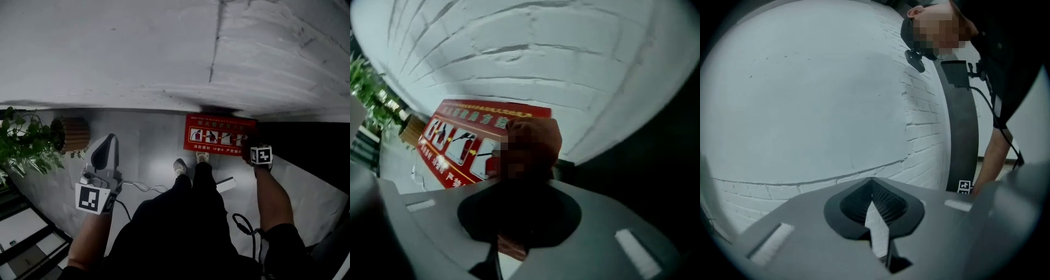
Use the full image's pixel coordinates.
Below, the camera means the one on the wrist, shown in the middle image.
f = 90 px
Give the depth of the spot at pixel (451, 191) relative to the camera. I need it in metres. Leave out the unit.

0.061

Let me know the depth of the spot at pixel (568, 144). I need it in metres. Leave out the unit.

0.349

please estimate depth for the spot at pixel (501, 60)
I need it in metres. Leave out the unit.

0.144

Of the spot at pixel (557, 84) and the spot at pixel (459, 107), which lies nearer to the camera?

spot at pixel (557, 84)

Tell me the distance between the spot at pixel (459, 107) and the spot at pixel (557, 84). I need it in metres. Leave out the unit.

0.228

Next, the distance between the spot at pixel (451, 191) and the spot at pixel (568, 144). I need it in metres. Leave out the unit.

0.367

